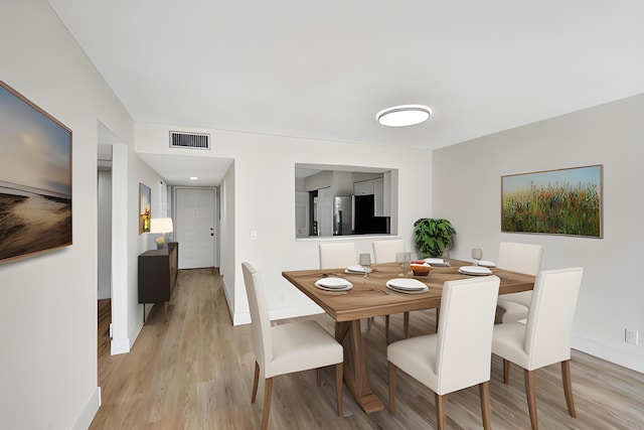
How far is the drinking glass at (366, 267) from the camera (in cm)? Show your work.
Edge pixels: (363, 252), (366, 282)
Actual size ≈ 24.7 cm
Size in the image = √((366 − 363)² + (282 − 252)²) = 30 px
Focal length ≈ 310 px
Depth = focal length × actual size / size in the image = 310 × 24.7 / 30 = 255.2 cm
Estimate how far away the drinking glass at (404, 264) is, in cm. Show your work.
Edge pixels: (403, 252), (403, 277)
Actual size ≈ 20.9 cm
Size in the image = 277 − 252 = 25 px
Depth = focal length × actual size / size in the image = 310 × 20.9 / 25 = 259.2 cm
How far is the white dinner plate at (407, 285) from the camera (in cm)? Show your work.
Edge pixels: (386, 285), (427, 285)
Actual size ≈ 28.7 cm
Size in the image = 427 − 386 = 41 px
Depth = focal length × actual size / size in the image = 310 × 28.7 / 41 = 217.0 cm
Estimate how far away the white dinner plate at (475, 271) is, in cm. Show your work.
Edge pixels: (458, 270), (492, 271)
Actual size ≈ 28.5 cm
Size in the image = √((492 − 458)² + (271 − 270)²) = 34 px
Depth = focal length × actual size / size in the image = 310 × 28.5 / 34 = 259.9 cm
